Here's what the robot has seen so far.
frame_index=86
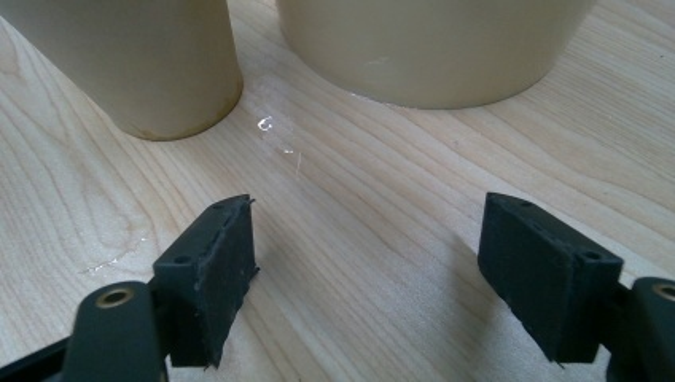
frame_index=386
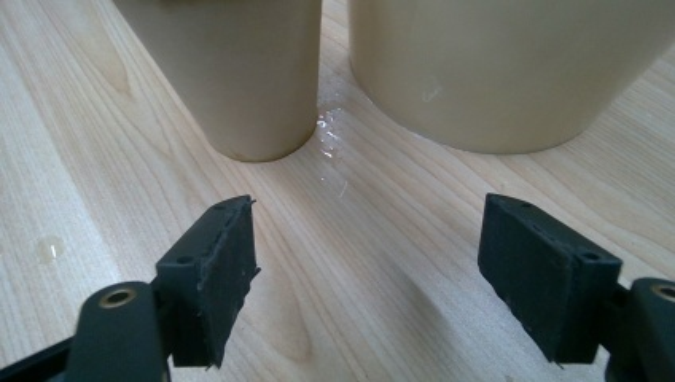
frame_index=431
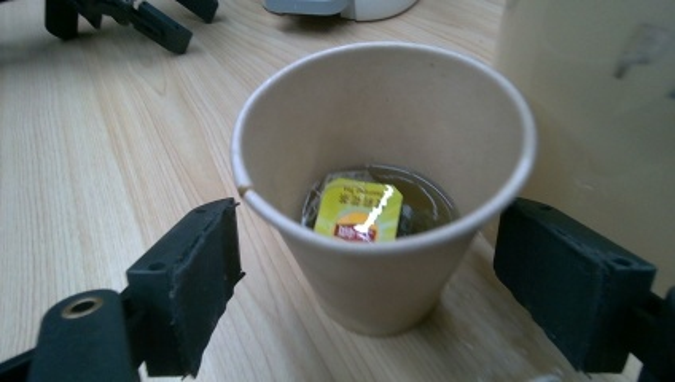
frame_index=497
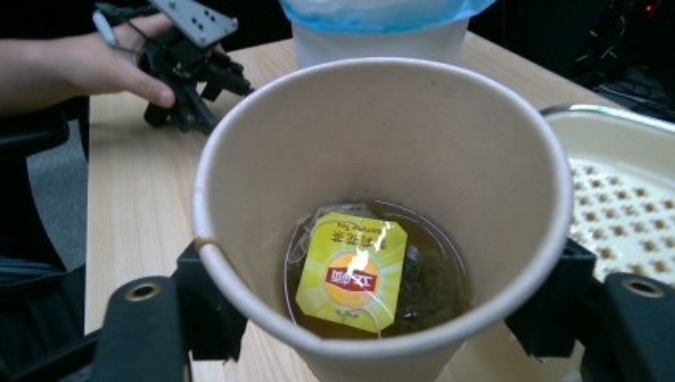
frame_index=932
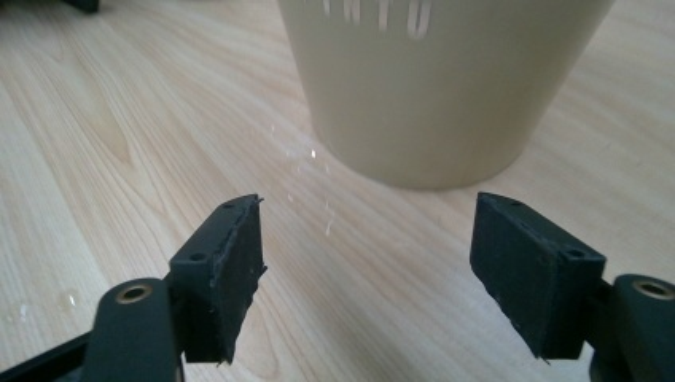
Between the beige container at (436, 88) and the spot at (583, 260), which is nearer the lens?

the spot at (583, 260)

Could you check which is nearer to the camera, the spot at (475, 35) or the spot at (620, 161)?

the spot at (475, 35)

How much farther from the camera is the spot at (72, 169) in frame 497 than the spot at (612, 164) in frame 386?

47.5 inches

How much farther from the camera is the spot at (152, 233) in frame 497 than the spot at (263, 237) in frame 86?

7.6 inches

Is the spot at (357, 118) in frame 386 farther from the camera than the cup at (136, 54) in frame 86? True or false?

true

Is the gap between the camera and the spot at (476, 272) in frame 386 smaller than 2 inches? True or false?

false

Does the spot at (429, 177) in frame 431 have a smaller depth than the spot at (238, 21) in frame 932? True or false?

true

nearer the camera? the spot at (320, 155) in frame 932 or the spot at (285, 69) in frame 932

the spot at (320, 155) in frame 932

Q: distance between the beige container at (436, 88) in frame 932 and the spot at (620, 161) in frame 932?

5.2 inches

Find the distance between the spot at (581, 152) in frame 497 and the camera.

7.9 inches

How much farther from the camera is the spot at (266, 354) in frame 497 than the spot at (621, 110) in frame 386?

2.3 inches

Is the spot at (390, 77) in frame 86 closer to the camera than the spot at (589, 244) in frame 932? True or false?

true

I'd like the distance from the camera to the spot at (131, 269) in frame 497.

10.9 inches

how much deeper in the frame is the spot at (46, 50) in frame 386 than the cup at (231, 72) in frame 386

3.4 inches

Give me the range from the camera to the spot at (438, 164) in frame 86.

4.9 inches

